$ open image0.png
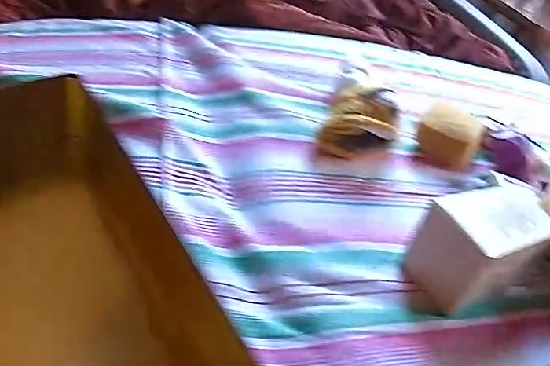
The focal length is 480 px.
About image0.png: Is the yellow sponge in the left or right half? right
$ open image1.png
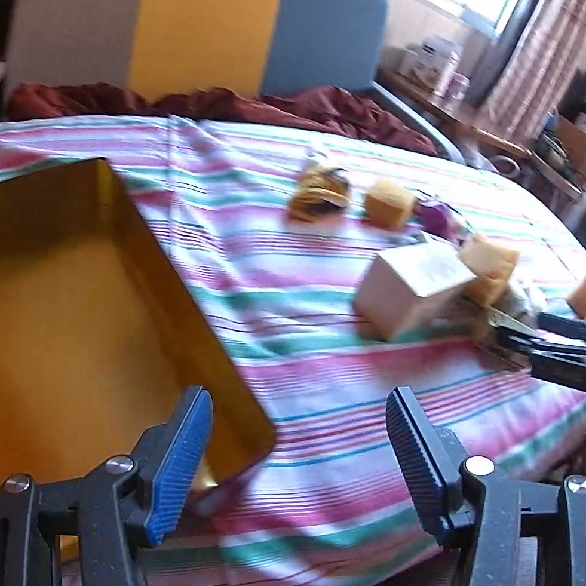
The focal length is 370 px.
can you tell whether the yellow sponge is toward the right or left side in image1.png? right
